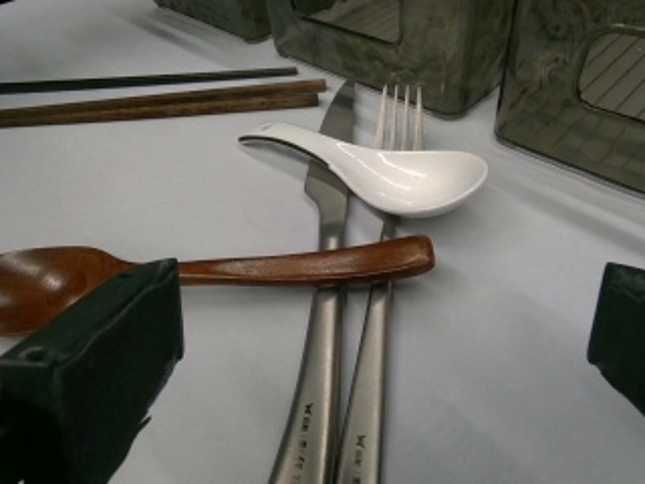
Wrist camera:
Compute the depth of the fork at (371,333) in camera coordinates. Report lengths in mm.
It's about 142 millimetres away.
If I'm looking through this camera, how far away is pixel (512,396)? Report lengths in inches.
The camera is 5.0 inches from pixel (512,396).
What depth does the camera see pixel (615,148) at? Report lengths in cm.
I'd say 16.8 centimetres.
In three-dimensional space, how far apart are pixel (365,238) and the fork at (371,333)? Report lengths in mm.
Somewhere around 44 millimetres.
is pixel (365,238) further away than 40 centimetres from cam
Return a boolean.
False
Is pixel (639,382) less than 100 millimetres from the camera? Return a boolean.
True
